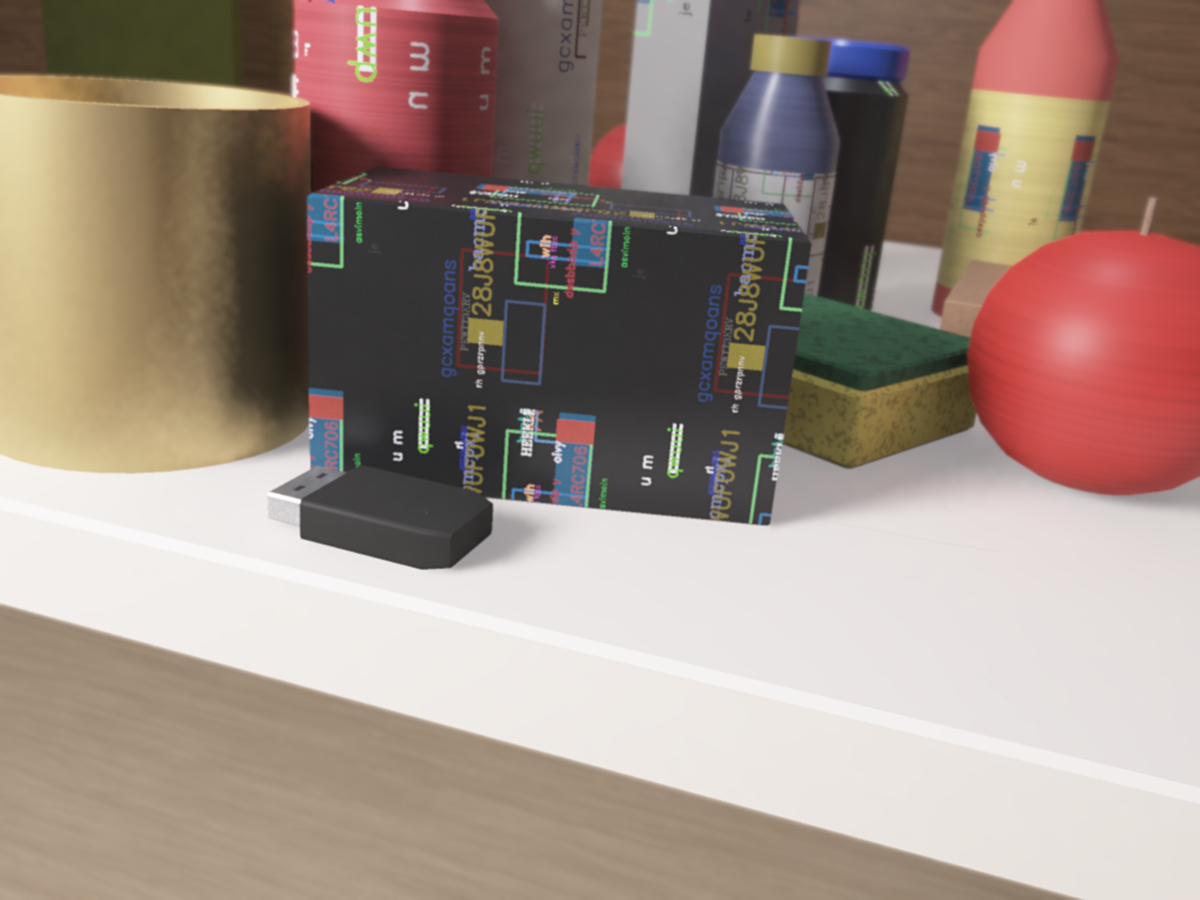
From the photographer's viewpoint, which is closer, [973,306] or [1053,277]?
[1053,277]

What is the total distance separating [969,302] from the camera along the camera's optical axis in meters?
0.42

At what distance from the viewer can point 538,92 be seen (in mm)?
373

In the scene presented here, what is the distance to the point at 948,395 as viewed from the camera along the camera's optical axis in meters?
0.36

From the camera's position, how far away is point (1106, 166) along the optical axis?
326.5 centimetres

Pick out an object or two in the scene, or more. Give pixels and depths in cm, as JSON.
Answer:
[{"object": "plug", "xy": [384, 515], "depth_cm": 25.0}]

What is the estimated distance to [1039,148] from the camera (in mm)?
497

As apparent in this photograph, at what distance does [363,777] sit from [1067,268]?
4.840 feet

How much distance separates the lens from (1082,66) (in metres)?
0.48

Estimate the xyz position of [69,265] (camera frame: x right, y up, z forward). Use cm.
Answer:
(-12.7, 4.4, 26.6)

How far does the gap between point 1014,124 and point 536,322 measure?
32.4cm

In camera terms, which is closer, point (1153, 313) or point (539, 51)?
point (1153, 313)

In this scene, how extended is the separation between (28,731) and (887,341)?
5.406 feet

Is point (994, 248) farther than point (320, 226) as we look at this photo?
Yes

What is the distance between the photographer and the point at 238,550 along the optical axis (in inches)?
9.88

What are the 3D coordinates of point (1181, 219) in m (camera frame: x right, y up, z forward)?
(1.701, 0.674, 3.254)

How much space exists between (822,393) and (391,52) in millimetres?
159

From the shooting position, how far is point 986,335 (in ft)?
1.05
